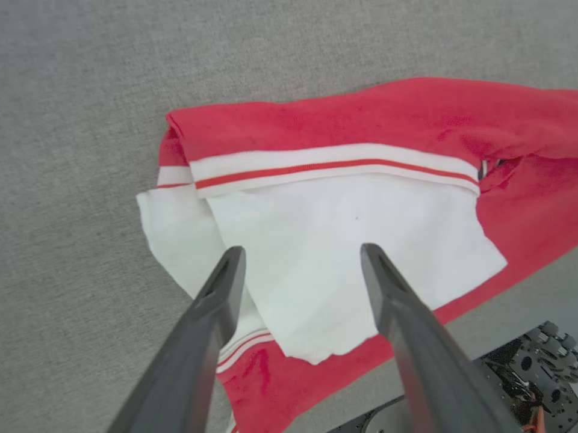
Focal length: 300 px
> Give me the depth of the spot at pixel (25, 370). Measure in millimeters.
About 153 mm.
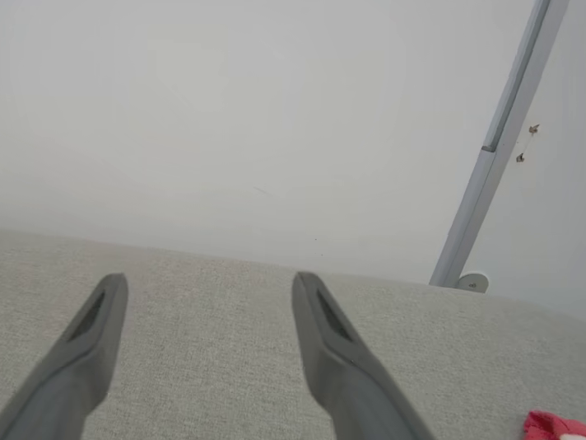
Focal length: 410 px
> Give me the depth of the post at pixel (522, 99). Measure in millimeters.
About 549 mm.
